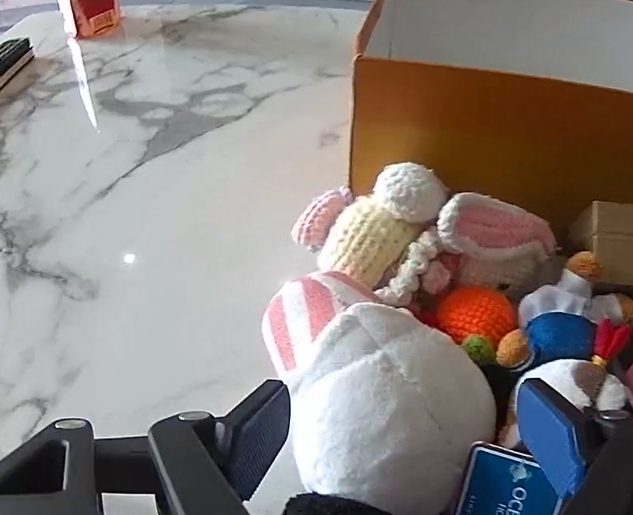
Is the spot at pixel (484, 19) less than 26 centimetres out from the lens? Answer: no
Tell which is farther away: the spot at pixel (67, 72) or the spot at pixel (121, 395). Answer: the spot at pixel (67, 72)
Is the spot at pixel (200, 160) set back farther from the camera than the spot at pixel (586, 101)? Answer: yes
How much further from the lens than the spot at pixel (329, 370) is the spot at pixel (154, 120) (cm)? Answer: roughly 25.5 centimetres
